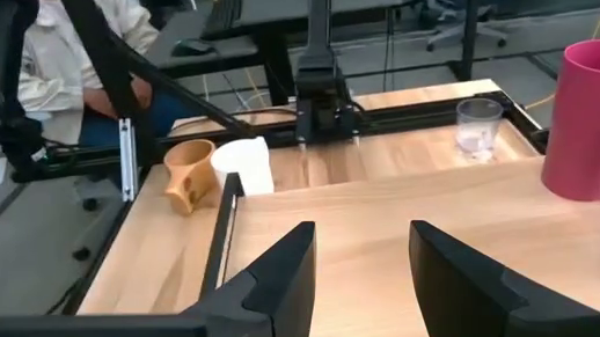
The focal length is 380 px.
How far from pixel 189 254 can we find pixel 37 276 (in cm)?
187.1

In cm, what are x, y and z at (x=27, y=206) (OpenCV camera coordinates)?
(-172.6, 24.4, 252.0)

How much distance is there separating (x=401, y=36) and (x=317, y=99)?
340.8 cm

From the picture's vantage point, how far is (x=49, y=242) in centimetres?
219.4

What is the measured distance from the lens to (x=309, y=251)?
0.087m

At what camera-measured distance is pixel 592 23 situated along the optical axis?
3.398 metres

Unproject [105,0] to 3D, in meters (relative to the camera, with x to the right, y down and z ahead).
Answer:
(-0.764, -0.665, 1.553)

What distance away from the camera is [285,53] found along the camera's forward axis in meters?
1.139

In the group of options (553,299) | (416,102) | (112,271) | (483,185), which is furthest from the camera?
(416,102)

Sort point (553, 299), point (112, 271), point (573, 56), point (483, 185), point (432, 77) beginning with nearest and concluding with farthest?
1. point (553, 299)
2. point (573, 56)
3. point (483, 185)
4. point (112, 271)
5. point (432, 77)

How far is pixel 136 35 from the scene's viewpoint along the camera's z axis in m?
1.669

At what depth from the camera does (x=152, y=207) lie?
2.247ft

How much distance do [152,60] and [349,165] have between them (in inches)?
30.78

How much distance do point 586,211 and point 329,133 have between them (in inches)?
18.86

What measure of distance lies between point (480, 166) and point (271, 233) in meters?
0.235

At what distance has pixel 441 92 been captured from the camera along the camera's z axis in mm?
851

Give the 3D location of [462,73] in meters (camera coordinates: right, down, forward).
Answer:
(1.282, -0.747, 2.860)

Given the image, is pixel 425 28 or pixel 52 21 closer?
pixel 52 21

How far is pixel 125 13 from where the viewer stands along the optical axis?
5.371ft

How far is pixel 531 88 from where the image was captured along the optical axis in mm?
2632

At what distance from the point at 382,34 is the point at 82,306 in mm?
3728

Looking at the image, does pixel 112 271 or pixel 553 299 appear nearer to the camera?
pixel 553 299
